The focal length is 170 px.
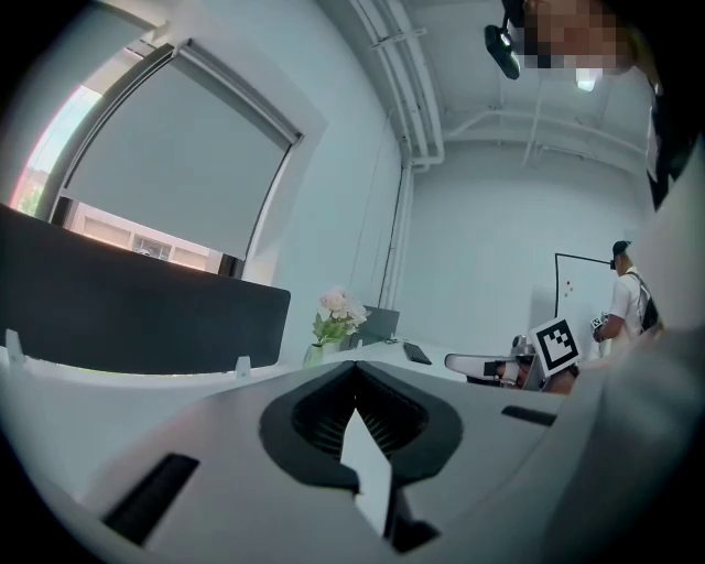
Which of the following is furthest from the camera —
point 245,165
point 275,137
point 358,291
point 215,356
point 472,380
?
point 358,291

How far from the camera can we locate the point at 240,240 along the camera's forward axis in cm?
56.9

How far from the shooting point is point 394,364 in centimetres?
75.4

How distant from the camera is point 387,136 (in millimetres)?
1191

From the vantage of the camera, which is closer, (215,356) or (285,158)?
(215,356)

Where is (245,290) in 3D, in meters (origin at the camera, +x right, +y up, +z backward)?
(-0.258, -0.019, -0.353)

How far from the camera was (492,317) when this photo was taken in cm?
127.3

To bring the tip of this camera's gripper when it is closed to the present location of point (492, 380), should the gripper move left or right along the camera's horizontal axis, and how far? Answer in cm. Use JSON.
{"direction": "right", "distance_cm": 17.4}

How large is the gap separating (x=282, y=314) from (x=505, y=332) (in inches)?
71.36

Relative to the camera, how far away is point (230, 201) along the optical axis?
50.1 cm

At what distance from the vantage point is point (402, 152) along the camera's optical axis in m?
1.59

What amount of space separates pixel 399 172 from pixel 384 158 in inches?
17.83

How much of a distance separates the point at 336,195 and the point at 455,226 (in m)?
1.44

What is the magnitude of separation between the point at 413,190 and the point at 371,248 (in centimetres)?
128.0

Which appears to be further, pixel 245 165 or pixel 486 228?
pixel 486 228

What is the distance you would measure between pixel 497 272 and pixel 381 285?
116.4 centimetres

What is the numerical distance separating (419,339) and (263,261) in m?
1.51

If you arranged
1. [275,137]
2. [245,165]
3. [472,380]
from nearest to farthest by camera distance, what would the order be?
[472,380] → [245,165] → [275,137]

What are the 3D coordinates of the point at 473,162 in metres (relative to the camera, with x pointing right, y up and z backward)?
(1.525, 1.534, -1.579)

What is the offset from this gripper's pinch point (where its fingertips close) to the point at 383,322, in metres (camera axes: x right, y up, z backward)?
(0.208, -0.235, -1.052)

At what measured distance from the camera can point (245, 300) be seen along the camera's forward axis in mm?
356

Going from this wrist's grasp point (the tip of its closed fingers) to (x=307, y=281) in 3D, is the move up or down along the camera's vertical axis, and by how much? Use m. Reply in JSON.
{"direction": "up", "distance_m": 0.056}

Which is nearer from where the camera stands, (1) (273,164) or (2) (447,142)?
(1) (273,164)

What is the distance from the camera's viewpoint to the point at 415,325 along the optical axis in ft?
5.10

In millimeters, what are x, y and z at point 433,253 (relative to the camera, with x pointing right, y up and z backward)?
(825, 293, -1613)

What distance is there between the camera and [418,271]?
5.399 feet

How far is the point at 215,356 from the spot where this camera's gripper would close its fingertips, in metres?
0.39
